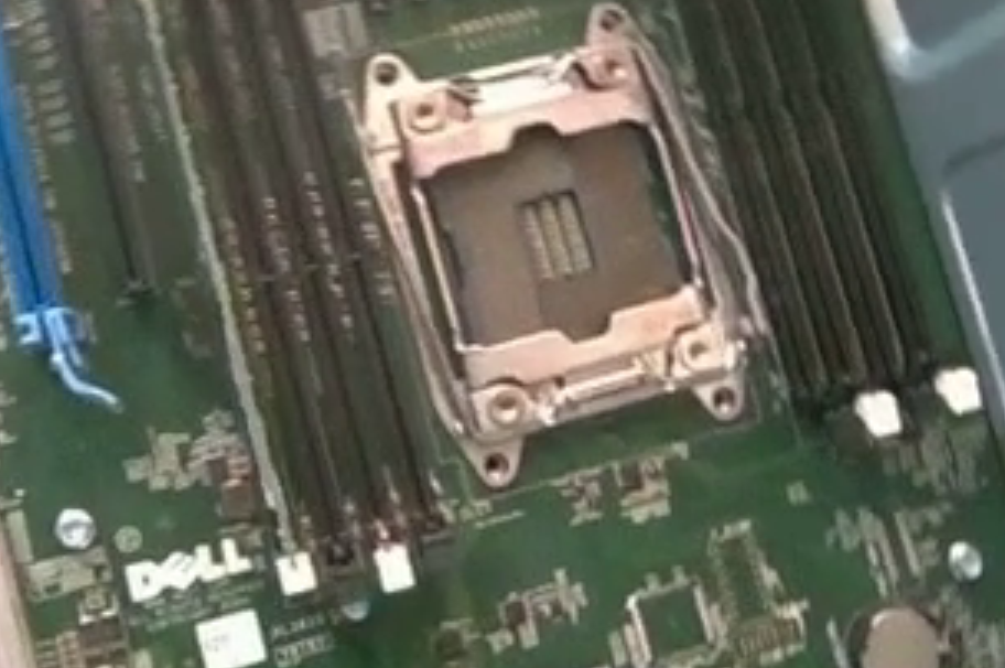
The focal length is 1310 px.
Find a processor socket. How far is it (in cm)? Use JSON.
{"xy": [566, 249], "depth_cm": 30.3}
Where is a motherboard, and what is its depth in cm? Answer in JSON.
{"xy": [183, 249], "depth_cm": 29.2}
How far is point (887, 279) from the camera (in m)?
0.309
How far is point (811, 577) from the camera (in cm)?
30.2
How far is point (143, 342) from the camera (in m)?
0.290
